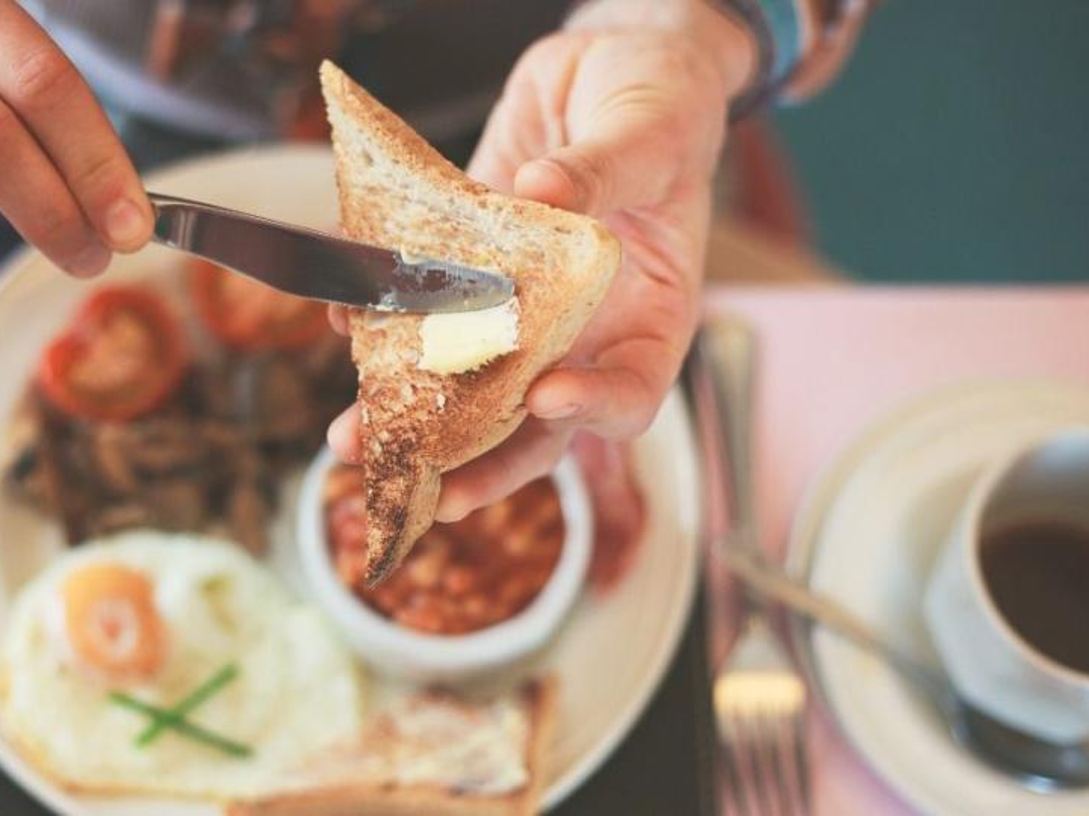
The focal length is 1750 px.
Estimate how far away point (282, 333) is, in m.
0.593
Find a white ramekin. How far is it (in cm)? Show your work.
Location: (445, 647)
Edges: (312, 596), (581, 593)
Apparent span = √((581 - 312)² + (596 - 593)²) = 269 px
Actual span ≈ 8.2 cm
Depth = focal length · actual span / apparent span = 1750 · 8.2 / 269 = 53.3 cm
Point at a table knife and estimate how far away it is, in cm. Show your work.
Location: (324, 260)
Edges: (155, 221), (508, 299)
Apparent span = √((508 - 155)² + (299 - 221)²) = 362 px
Actual span ≈ 9.1 cm
Depth = focal length · actual span / apparent span = 1750 · 9.1 / 362 = 44.0 cm
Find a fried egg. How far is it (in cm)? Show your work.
Location: (165, 659)
Edges: (2, 653), (359, 689)
Apparent span = √((359 - 2)² + (689 - 653)²) = 359 px
Actual span ≈ 11.1 cm
Depth = focal length · actual span / apparent span = 1750 · 11.1 / 359 = 54.1 cm
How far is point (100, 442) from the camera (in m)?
0.574
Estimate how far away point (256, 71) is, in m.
0.613
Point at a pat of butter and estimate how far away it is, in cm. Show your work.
Location: (468, 339)
Edges: (421, 354), (516, 322)
Apparent span = √((516 - 421)² + (354 - 322)²) = 100 px
Actual span ≈ 2.5 cm
Depth = focal length · actual span / apparent span = 1750 · 2.5 / 100 = 43.8 cm
